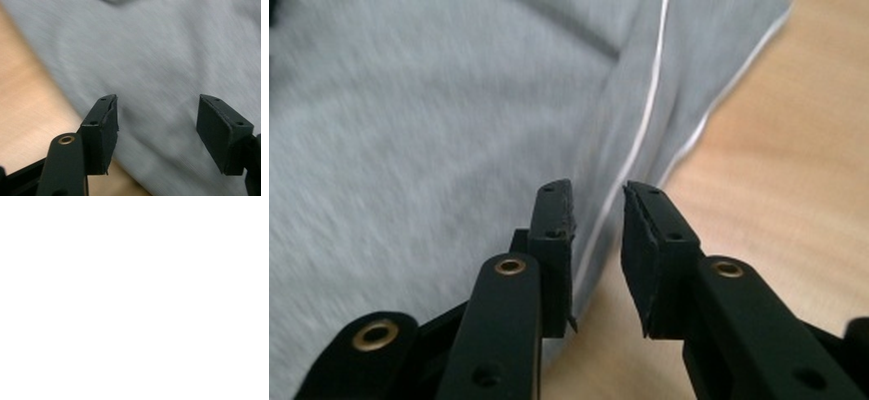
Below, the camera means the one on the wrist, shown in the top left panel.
Along the camera's viewing axis, the spot at pixel (177, 157) is 8.9 centimeters out.
The 3D distance between the grey cloth at pixel (179, 52) and the spot at pixel (131, 130) comes to 7.2 centimeters.
In this image, the depth of the grey cloth at pixel (179, 52) is roughly 13.1 centimeters.
